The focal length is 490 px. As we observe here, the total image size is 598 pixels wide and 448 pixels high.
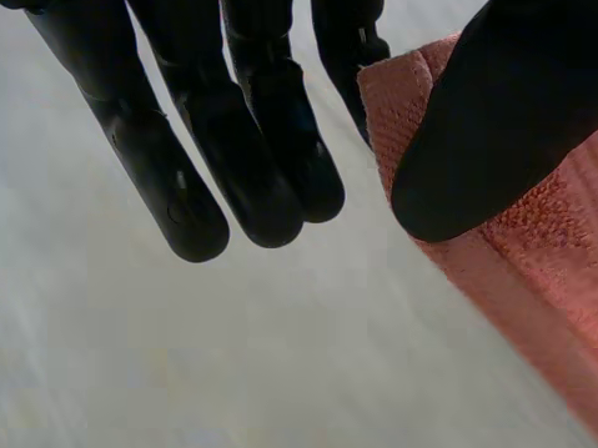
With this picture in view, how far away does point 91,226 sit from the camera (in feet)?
1.943

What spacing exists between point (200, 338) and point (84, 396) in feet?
0.431

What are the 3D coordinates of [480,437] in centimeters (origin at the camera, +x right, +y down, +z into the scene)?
(18.1, 21.4, 46.8)

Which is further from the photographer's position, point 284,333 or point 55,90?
point 55,90

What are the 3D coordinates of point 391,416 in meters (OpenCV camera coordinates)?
(0.094, 0.196, 0.483)

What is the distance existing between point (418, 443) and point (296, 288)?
20.4cm

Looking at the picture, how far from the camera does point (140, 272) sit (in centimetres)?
56.4

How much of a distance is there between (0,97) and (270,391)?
527 mm

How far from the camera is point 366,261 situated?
550 millimetres

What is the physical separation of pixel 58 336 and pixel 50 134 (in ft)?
0.871

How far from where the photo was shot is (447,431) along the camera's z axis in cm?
47.3

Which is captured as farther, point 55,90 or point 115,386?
point 55,90

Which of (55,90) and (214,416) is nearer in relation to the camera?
(214,416)

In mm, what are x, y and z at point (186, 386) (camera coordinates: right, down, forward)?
(-117, 170, 509)

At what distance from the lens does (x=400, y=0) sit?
692 millimetres

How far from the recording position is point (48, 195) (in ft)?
2.011

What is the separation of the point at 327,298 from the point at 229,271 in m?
0.116

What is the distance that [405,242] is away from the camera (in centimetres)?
55.5

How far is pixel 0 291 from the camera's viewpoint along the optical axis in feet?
1.861

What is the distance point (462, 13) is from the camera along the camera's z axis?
671mm

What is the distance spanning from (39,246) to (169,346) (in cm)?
20.3
